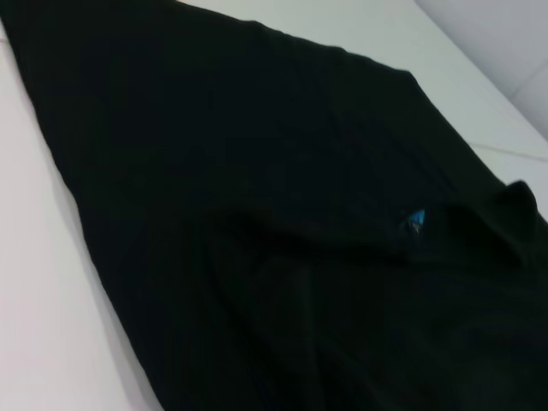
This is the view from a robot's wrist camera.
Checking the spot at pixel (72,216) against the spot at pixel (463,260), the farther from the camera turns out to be the spot at pixel (463,260).
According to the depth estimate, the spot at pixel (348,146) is 454 millimetres from the camera.
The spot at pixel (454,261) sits 408 millimetres from the camera.
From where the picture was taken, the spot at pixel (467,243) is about 446 millimetres away.
